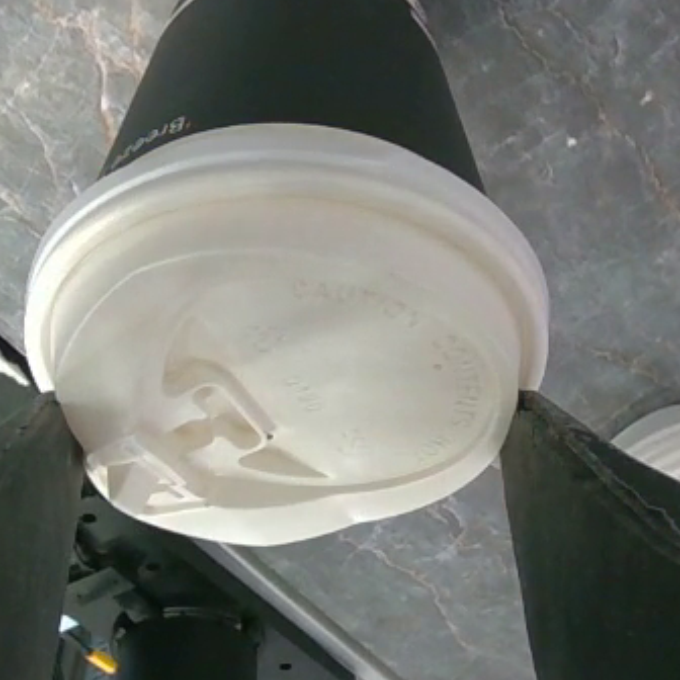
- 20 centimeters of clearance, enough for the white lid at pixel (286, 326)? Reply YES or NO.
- YES
